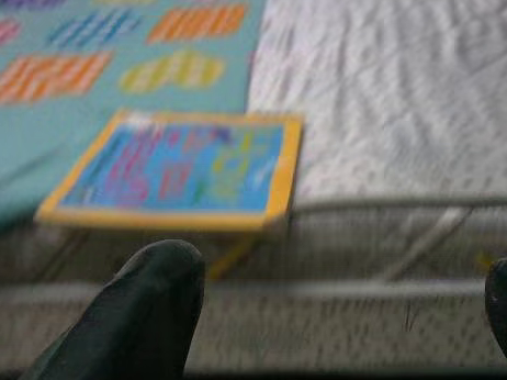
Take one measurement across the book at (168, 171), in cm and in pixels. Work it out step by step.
Actual size ≈ 19.0 cm
Endpoints: (73, 168), (294, 175)
Size in the image = √((294 − 73)² + (175 − 168)²) = 221 px
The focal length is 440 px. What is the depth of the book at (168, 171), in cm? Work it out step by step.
Depth = focal length × actual size / size in the image = 440 × 19.0 / 221 = 37.8 cm
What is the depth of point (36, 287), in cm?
37.4
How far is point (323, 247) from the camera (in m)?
0.356
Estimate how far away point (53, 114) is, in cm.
47.0
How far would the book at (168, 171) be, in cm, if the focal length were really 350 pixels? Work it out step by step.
Depth = focal length × actual size / size in the image = 350 × 19.0 / 221 = 30.1 cm
